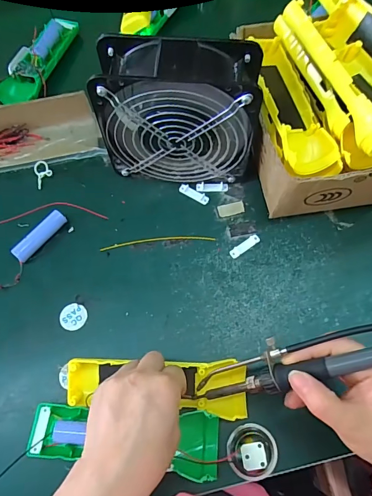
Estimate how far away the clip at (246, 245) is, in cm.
40.0
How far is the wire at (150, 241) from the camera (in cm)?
40.6
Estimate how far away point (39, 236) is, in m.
0.392
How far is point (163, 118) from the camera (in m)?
0.346
